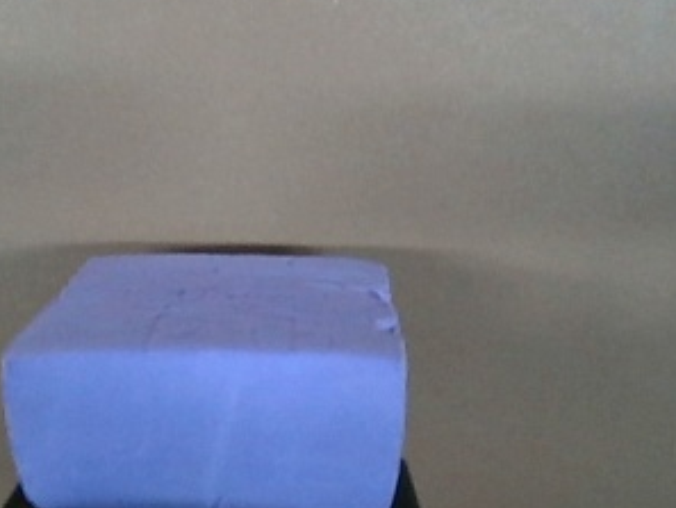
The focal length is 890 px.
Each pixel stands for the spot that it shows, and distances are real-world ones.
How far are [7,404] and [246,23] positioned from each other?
99 millimetres

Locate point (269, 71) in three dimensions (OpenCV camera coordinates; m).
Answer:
(-0.015, -0.040, 0.191)

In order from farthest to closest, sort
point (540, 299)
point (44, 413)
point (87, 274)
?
point (540, 299) → point (87, 274) → point (44, 413)

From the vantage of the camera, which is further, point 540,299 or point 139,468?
point 540,299

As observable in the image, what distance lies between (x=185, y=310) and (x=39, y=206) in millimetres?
72

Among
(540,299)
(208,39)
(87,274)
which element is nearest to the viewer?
(87,274)

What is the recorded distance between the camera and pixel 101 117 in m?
0.190

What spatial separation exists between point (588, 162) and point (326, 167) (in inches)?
2.36

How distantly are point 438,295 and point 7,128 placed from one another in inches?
4.13

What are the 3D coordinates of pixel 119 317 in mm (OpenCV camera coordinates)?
(-34, 10, 136)

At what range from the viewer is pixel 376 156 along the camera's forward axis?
199 mm

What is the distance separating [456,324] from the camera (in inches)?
8.34

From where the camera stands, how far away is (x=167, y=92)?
19.0 cm

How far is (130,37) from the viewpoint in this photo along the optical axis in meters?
0.186

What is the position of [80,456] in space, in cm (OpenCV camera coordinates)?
(-3.7, 2.9, 12.7)

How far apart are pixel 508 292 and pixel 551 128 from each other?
0.129ft

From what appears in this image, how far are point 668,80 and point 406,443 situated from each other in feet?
0.341

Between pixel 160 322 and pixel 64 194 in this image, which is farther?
pixel 64 194

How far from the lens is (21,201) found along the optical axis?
193 millimetres

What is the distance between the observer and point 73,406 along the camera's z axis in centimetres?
12.4

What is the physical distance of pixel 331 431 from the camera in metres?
0.127

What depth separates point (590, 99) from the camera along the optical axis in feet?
0.659

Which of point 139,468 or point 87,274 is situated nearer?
point 139,468
